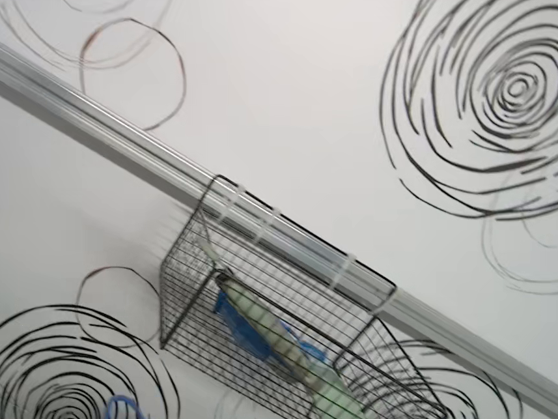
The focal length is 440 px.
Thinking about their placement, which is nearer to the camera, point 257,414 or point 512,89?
point 512,89

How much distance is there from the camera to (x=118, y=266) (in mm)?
528

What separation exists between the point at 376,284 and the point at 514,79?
0.26 metres

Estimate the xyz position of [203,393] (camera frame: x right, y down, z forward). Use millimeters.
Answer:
(-110, 244, 612)

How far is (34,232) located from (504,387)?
26.50 inches

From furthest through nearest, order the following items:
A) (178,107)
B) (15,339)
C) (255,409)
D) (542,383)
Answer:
1. (542,383)
2. (255,409)
3. (15,339)
4. (178,107)

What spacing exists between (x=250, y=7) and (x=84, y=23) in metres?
0.18

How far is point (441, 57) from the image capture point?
530 millimetres

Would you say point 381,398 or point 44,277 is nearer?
point 44,277

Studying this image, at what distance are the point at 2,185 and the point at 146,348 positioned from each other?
0.28 meters

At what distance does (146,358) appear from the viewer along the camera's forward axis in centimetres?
57.6

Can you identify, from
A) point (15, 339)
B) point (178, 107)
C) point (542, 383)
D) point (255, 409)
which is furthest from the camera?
point (542, 383)

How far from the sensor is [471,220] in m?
0.60

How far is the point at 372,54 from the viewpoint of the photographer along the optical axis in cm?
51.1

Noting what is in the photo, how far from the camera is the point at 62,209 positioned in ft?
1.60

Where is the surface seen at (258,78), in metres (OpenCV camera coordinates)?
(-0.027, -0.134, 0.491)

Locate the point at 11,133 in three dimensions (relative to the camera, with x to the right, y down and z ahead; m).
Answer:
(-0.308, -0.083, 0.447)

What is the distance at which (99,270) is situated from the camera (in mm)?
523

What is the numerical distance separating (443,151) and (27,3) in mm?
488

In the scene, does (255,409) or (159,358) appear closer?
(159,358)

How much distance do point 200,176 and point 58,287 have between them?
0.784 ft

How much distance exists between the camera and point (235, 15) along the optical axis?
0.47 metres

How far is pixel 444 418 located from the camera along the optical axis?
2.312 ft
